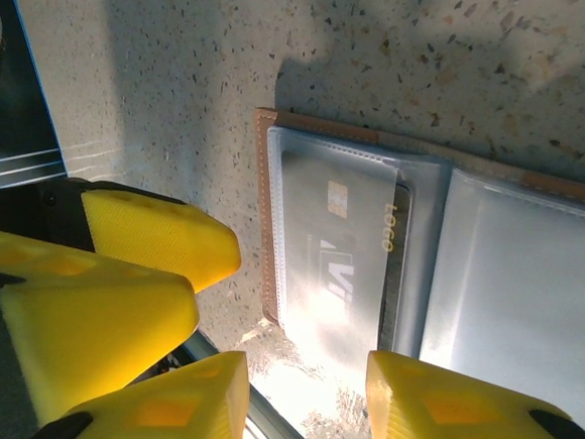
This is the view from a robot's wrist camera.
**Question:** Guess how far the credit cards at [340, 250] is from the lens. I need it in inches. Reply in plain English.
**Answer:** Its depth is about 5.3 inches.

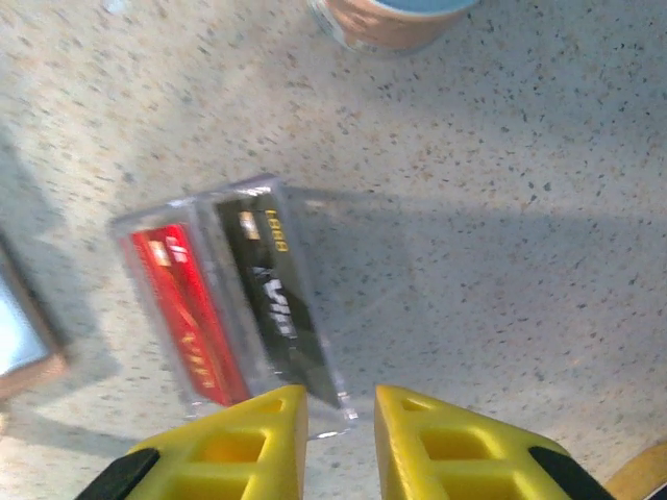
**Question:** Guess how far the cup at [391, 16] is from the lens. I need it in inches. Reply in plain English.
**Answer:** Its depth is about 5.3 inches.

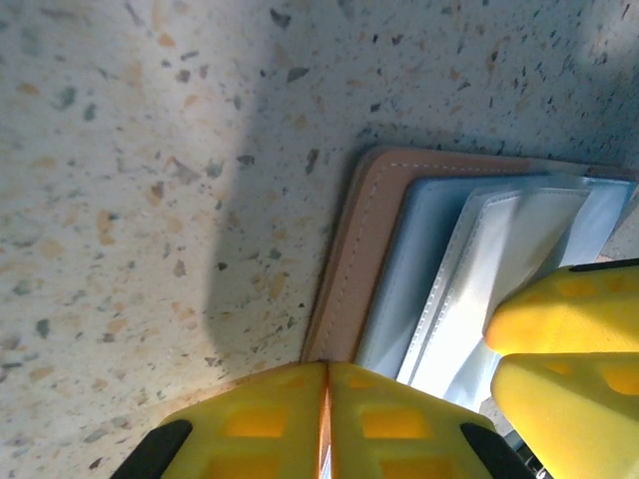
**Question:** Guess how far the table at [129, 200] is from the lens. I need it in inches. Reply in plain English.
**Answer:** Its depth is about 2.0 inches.

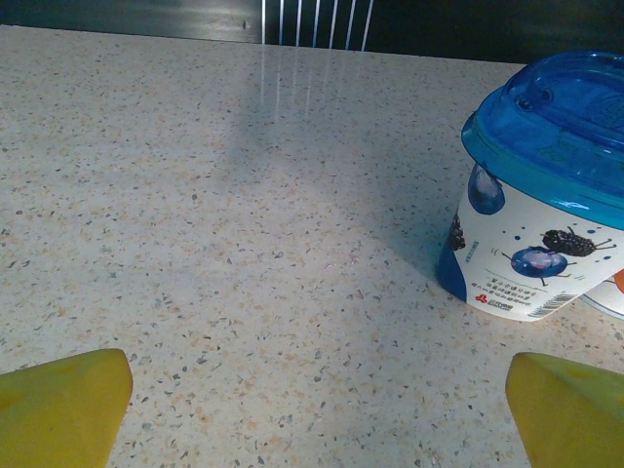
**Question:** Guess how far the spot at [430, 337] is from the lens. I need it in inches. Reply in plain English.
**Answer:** Its depth is about 7.6 inches.

